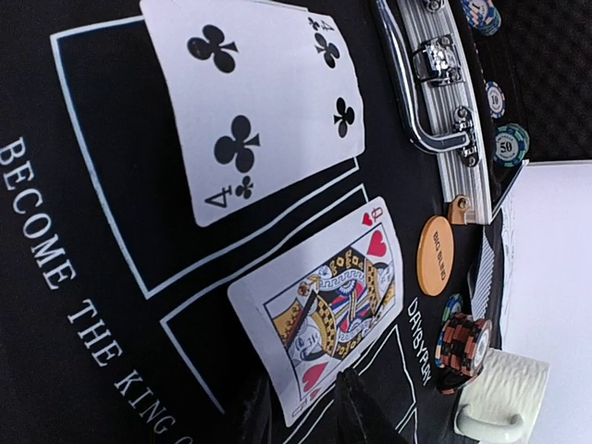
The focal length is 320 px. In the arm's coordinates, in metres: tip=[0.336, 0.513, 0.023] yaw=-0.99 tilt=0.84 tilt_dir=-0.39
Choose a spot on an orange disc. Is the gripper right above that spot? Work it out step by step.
Orange disc: at (437, 240)
Going straight down, the gripper lands at: (294, 377)
Error right in the image ≈ 0.116 m
Error up in the image ≈ 0.038 m
Image right, in the arm's axes = (cos(yaw), sin(yaw)) = (cos(-0.99), sin(-0.99)) = (0.549, -0.836)
Image up, in the arm's axes = (-sin(yaw), cos(yaw)) = (0.836, 0.549)
Move = error right · image right + error up · image up = 0.116 · (0.549, -0.836) + 0.038 · (0.836, 0.549) = (0.095, -0.076) m
Target = tip + move = (0.336, 0.513) + (0.095, -0.076) = (0.431, 0.437) m
Length of the move = √(0.095² + (-0.076)²) = 0.122 m
Lined up (within 0.02 m)? 0.122 ≥ 0.02, so no
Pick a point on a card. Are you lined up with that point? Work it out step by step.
Card: at (315, 305)
Going straight down, the gripper lands at: (294, 377)
Error right in the image ≈ 0.010 m
Error up in the image ≈ 0.023 m
Image right, in the arm's axes = (cos(yaw), sin(yaw)) = (cos(-0.99), sin(-0.99)) = (0.549, -0.836)
Image up, in the arm's axes = (-sin(yaw), cos(yaw)) = (0.836, 0.549)
Move = error right · image right + error up · image up = 0.010 · (0.549, -0.836) + 0.023 · (0.836, 0.549) = (0.025, 0.004) m
Target = tip + move = (0.336, 0.513) + (0.025, 0.004) = (0.361, 0.517) m
Length of the move = √(0.025² + 0.004²) = 0.025 m
Lined up (within 0.02 m)? 0.025 ≥ 0.02, so no
